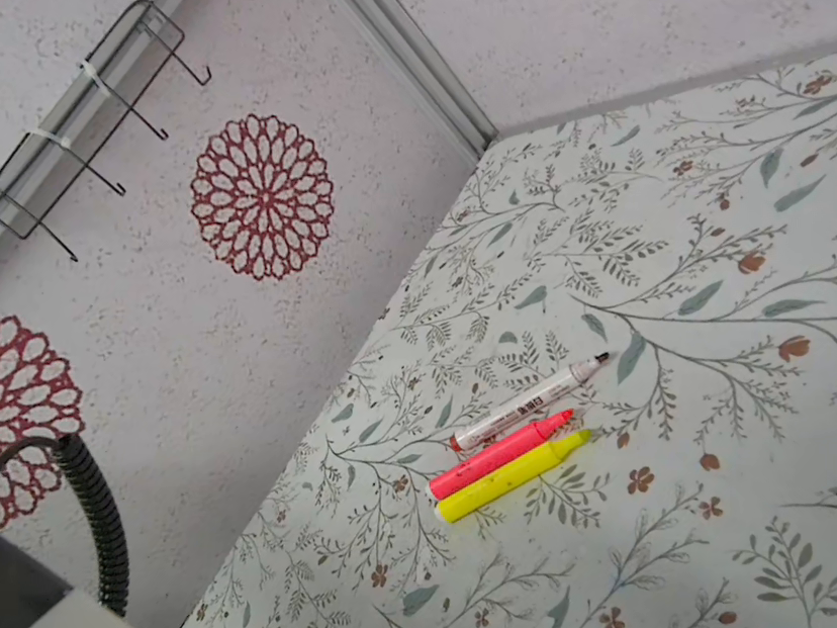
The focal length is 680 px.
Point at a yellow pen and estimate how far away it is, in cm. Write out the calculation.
Pixel: (547, 454)
Opposite edges: (441, 515), (589, 433)
Apparent size = √((589 - 441)² + (515 - 433)²) = 169 px
Actual size ≈ 11.5 cm
Distance = focal length × actual size / apparent size = 680 × 11.5 / 169 = 46.3 cm
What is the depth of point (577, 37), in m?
0.659
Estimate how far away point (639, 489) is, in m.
0.393
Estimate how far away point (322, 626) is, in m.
0.535
